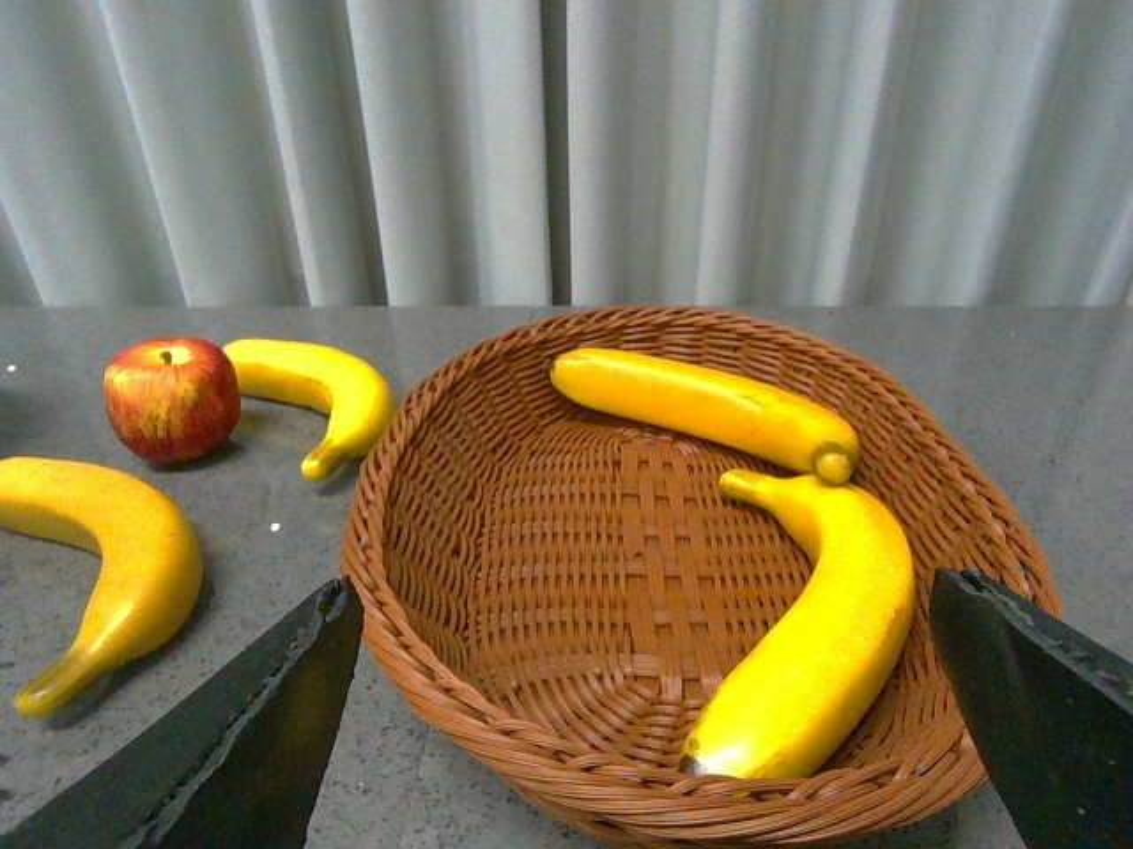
Prompt: How long would the straight banana at pixel x=707, y=405 be if I held it up to a ruler? Answer in cm.
Response: 17.4

Prompt: Looking at the picture, what's the actual width of the straight banana at pixel x=707, y=405? Answer in cm.
Response: 4.0

Prompt: Between the straight banana at pixel x=707, y=405 and the curved banana at pixel x=822, y=628, which is nearer the lens?
Response: curved banana

